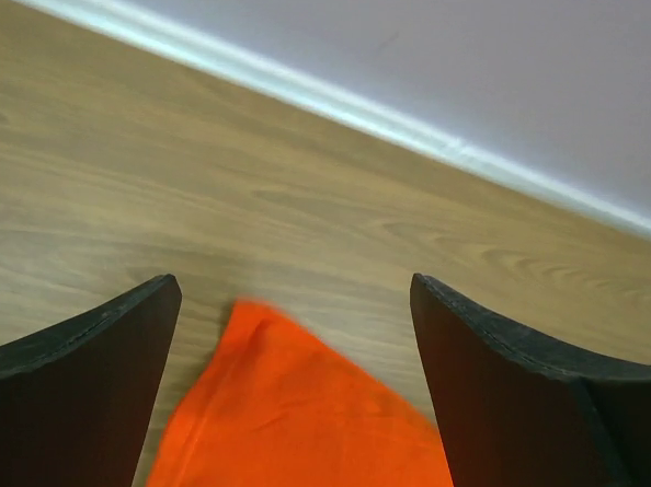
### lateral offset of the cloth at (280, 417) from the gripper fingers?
14 mm to the left

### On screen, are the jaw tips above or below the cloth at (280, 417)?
above

